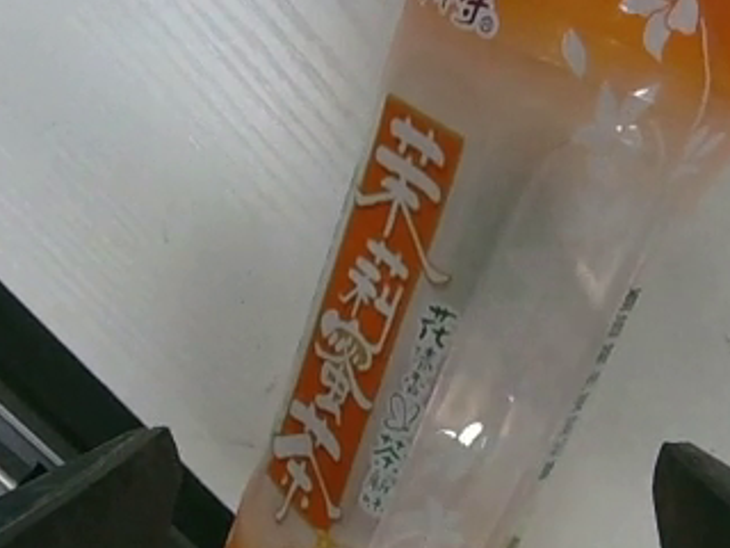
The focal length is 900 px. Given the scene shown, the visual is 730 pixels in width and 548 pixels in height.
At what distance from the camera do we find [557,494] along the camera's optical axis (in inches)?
8.95

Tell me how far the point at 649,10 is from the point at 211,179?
0.386 ft

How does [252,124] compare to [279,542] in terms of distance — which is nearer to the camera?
[279,542]

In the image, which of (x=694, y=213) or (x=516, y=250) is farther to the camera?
(x=694, y=213)

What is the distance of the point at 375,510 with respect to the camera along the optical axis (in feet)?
0.54

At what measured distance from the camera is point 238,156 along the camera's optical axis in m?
0.21

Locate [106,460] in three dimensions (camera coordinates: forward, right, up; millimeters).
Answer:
(126, -36, -26)

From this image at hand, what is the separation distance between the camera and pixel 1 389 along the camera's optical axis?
0.25 m

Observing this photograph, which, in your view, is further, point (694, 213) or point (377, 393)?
point (694, 213)

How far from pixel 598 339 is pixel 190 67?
0.363ft

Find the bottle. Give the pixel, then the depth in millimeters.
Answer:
(514, 252), 142 millimeters

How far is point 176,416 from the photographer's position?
23.9cm

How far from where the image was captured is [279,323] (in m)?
0.22

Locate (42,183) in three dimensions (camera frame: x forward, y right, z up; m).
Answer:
(0.222, -0.076, 0.021)

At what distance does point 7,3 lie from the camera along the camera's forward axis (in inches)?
8.20

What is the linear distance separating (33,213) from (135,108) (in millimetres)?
39

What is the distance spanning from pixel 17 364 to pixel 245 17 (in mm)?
113

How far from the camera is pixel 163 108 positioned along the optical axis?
21.0 cm
